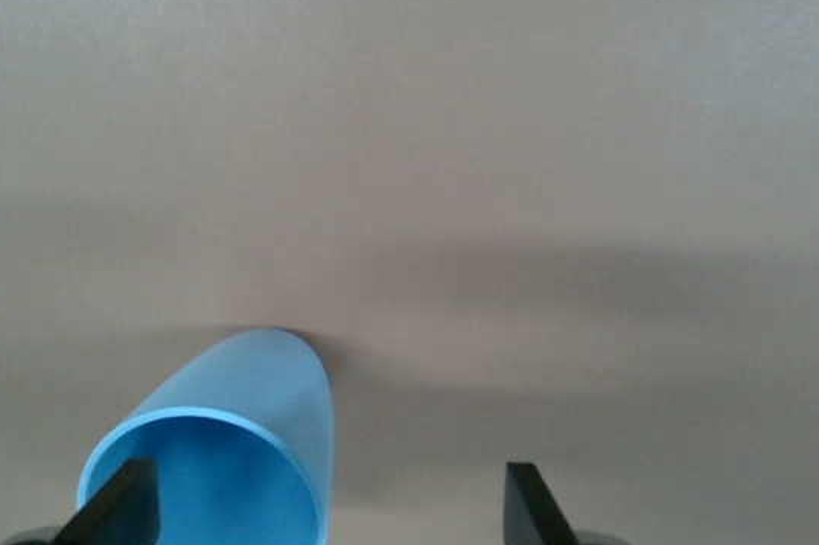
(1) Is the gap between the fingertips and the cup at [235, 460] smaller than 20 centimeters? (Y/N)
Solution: Y
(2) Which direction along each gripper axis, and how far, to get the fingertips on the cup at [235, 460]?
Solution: left: 5.0 centimeters / down: 3.9 centimeters / forward: 9.2 centimeters
